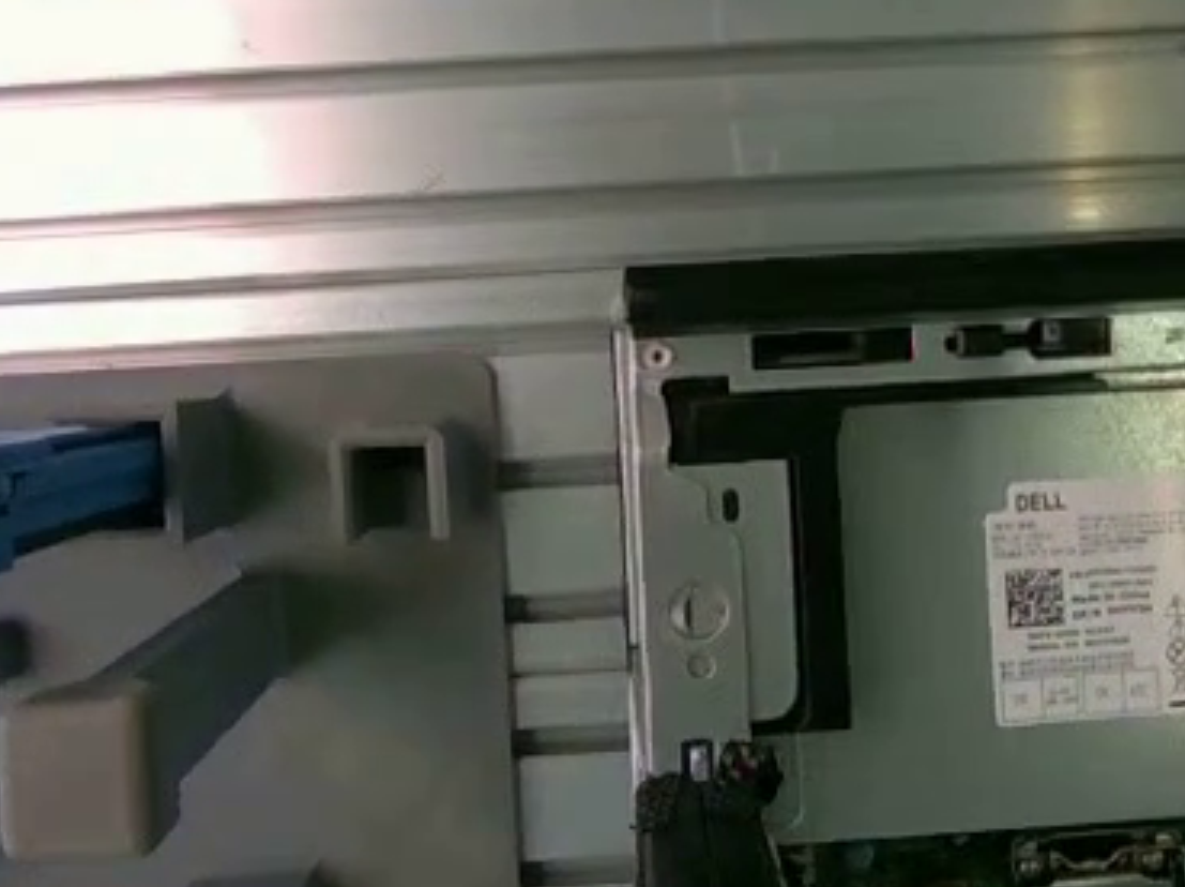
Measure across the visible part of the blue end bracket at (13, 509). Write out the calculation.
True size ≈ 2.4 cm
Opposite edges: (1, 440), (21, 554)
Size in pixels = √((21 − 1)² + (554 − 440)²) = 116 px
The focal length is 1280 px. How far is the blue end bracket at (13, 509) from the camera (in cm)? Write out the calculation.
Depth = focal length × true size ÷ size in pixels = 1280 × 2.4 ÷ 116 = 26.5 cm
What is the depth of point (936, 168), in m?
0.379
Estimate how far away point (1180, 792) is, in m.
0.222
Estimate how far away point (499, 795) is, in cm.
36.9
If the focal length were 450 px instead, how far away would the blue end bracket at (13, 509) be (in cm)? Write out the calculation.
Depth = focal length × true size ÷ size in pixels = 450 × 2.4 ÷ 116 = 9.3 cm
